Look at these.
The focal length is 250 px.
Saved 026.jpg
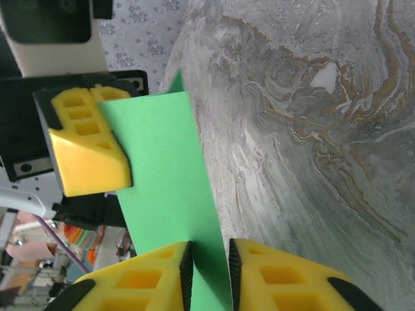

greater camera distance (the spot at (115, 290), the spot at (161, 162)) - the spot at (161, 162)
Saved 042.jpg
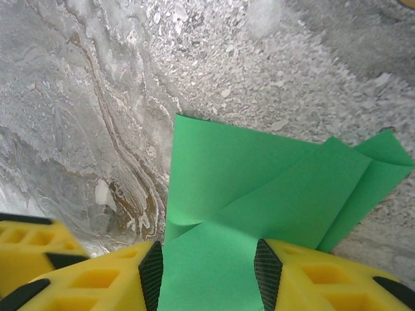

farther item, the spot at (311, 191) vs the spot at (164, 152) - the spot at (164, 152)
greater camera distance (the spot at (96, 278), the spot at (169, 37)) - the spot at (169, 37)
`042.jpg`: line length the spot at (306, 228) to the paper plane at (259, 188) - 0.8 inches
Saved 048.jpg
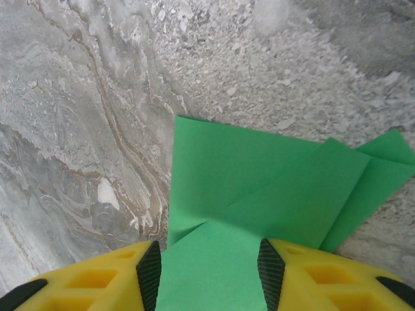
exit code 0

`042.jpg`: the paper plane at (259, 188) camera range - 3.4 inches
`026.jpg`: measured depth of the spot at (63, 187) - 4.7 inches
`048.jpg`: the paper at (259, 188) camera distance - 3.5 inches
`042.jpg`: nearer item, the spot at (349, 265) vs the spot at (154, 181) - the spot at (349, 265)
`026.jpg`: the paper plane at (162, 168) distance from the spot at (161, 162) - 0.1 inches
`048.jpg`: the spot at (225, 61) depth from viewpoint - 3.6 inches
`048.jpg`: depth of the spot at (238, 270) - 4.0 inches
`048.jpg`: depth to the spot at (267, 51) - 3.2 inches
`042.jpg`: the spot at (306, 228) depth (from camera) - 3.2 inches
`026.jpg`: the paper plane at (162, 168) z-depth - 3.6 inches
